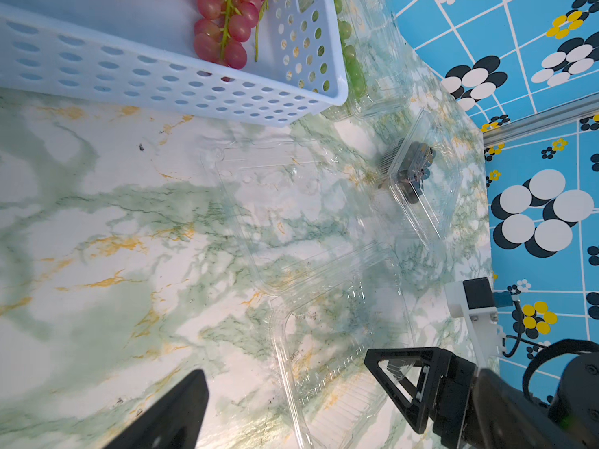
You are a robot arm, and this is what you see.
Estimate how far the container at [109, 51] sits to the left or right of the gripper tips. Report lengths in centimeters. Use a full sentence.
Seen from the wrist camera, the container at [109, 51] is offset from the fingertips by 10.9 centimeters to the left.

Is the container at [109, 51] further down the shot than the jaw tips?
No.

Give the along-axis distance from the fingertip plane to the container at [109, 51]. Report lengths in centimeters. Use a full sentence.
Measured along the approach axis, the fingertips are short of the container at [109, 51] by 9.0 centimeters.

